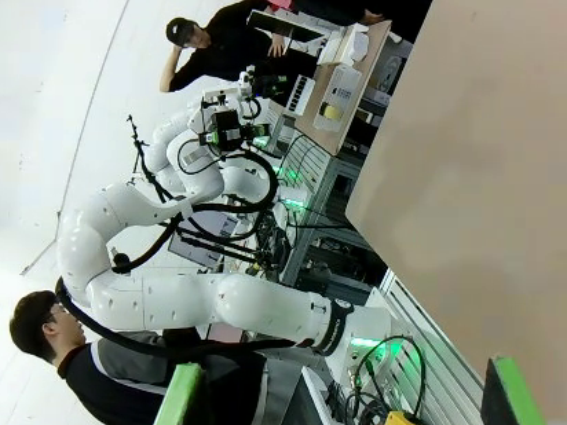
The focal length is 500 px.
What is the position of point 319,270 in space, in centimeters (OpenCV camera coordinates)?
(18.7, 29.8, 256.5)

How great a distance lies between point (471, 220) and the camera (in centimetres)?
67.5

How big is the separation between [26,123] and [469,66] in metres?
3.912

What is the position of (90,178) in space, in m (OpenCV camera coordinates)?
(-1.661, -0.303, 4.069)

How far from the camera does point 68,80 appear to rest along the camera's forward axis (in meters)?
3.761

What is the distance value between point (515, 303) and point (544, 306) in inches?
1.92

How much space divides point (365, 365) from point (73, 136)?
3632 mm

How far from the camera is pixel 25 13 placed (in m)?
3.488

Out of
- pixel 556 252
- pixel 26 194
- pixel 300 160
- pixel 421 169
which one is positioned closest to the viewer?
pixel 556 252

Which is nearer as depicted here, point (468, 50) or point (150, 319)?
point (468, 50)

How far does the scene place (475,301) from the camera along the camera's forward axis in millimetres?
600

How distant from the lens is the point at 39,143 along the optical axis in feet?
12.707

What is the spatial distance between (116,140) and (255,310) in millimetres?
3447

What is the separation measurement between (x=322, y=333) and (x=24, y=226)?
3.848 meters

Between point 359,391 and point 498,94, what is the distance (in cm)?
67.5

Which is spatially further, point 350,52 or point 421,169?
point 350,52

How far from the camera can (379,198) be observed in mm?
1025

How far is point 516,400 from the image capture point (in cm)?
10.3

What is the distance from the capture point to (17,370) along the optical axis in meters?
2.549

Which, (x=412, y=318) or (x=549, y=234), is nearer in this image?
(x=549, y=234)

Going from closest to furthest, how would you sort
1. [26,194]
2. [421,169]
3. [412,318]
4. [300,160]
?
[421,169], [412,318], [300,160], [26,194]

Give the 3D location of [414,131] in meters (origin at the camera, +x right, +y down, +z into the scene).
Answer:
(0.258, -0.163, 0.959)

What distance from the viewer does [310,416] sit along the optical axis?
1.180m
